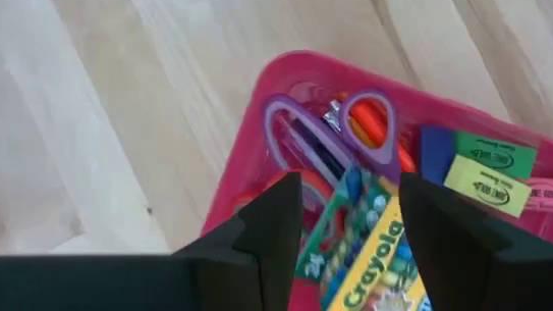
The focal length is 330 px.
how should the end effector move to reach the crayon box seen at 366,249, relative to itself
Roughly is fine.

Shift 0.01 m right, 0.05 m down and 0.03 m forward.

